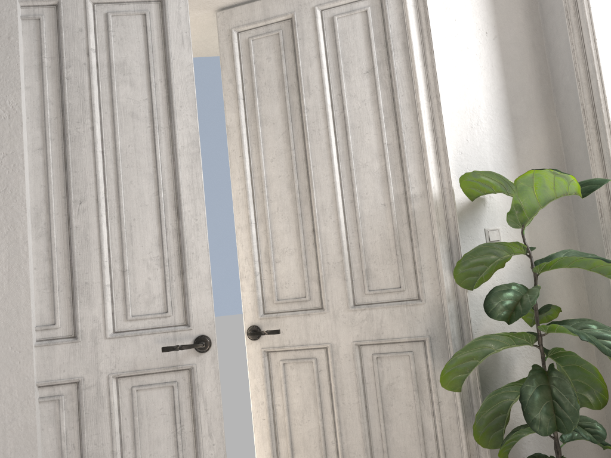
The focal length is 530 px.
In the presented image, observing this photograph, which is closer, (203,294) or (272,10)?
(203,294)

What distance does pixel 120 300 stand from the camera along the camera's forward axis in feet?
7.89

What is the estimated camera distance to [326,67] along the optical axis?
2801mm

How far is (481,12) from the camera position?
2.71 meters

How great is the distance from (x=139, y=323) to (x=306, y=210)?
999 mm

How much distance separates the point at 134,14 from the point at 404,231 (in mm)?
1690

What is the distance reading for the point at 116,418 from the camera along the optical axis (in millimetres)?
2332

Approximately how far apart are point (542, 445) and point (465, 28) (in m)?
2.06

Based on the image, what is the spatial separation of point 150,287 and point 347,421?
3.81 feet

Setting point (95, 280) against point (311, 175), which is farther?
point (311, 175)

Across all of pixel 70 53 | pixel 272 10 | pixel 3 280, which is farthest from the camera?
pixel 272 10

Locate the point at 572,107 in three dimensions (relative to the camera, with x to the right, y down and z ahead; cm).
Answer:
(129, -61, 255)

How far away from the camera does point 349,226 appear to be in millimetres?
2703

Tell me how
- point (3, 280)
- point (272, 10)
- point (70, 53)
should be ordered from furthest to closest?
point (272, 10) > point (70, 53) > point (3, 280)

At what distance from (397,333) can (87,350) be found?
1433 mm

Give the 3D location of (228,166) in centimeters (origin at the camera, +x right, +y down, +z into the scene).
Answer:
(-612, -534, 4226)

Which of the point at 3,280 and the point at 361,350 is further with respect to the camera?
the point at 361,350

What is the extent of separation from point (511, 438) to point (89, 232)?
6.62 feet

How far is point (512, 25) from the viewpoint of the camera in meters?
2.72

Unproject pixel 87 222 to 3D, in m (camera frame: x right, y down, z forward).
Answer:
(-0.99, -0.05, 2.41)

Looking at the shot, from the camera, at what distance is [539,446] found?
247 centimetres

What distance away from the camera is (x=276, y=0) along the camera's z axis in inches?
114

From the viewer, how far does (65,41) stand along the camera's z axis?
2.50 m
